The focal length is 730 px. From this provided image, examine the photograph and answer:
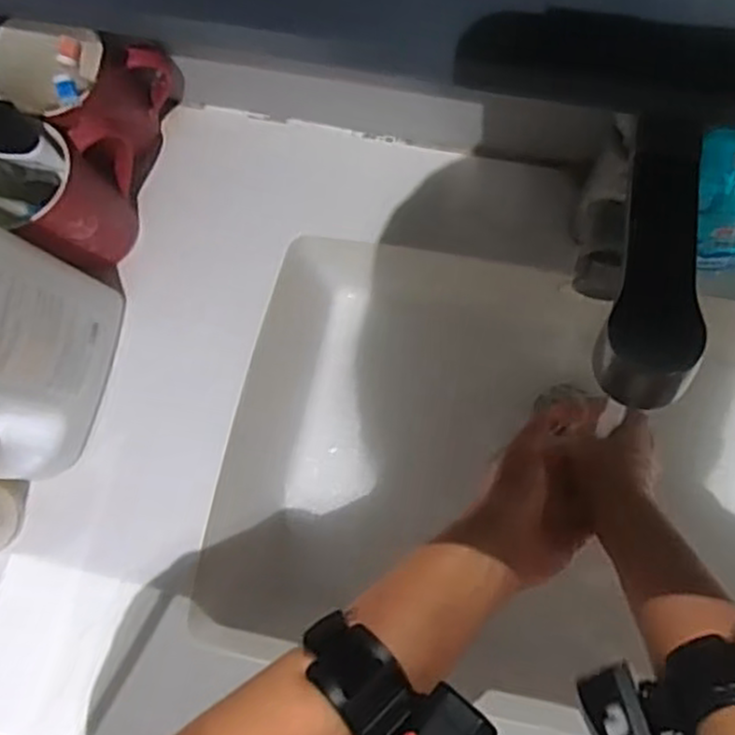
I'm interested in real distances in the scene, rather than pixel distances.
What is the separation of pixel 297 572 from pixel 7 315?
0.998 ft

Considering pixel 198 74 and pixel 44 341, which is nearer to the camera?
pixel 44 341

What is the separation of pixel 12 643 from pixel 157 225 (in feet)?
1.095

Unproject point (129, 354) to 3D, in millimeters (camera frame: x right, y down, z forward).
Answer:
(-184, -12, 616)

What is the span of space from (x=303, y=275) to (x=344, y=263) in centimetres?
3.6

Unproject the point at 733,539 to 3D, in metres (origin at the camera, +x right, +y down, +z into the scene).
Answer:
(0.319, 0.149, 0.603)

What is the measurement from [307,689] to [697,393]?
427 mm

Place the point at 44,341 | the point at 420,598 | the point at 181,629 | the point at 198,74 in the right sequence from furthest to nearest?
1. the point at 198,74
2. the point at 181,629
3. the point at 44,341
4. the point at 420,598

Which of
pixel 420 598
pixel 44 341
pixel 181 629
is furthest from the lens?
pixel 181 629

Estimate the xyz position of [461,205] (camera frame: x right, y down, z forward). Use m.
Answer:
(0.079, -0.133, 0.590)

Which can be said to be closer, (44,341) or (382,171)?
(44,341)

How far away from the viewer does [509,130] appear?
54.9cm

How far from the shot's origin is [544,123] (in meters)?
0.548

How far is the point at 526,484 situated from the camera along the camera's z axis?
1.434 feet

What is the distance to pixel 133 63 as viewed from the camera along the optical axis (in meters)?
0.558

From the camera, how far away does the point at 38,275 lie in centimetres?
51.3

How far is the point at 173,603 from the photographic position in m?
0.581

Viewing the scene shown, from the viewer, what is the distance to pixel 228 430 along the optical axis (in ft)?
1.941

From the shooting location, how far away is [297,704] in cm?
36.8

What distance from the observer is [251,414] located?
2.007 ft

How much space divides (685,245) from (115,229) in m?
0.463

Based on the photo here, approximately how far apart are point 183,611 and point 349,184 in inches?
14.12

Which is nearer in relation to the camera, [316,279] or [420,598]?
[420,598]
